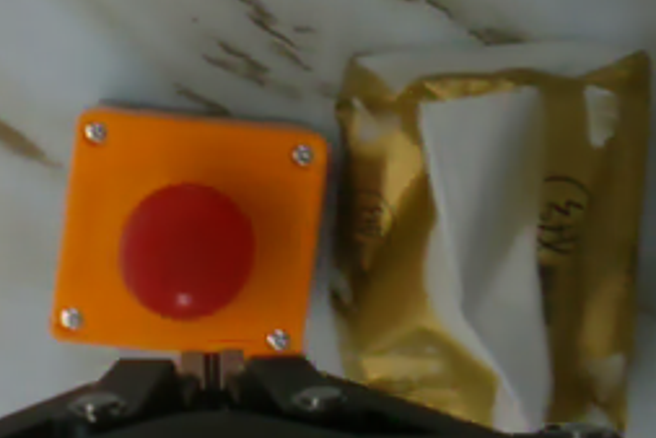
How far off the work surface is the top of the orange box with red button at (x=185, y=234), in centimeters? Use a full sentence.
The top of the orange box with red button at (x=185, y=234) is 8.9 cm above the work surface.
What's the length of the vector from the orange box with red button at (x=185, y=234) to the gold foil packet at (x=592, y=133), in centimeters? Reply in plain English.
Straight-line distance, the orange box with red button at (x=185, y=234) to the gold foil packet at (x=592, y=133): 13.0 cm.
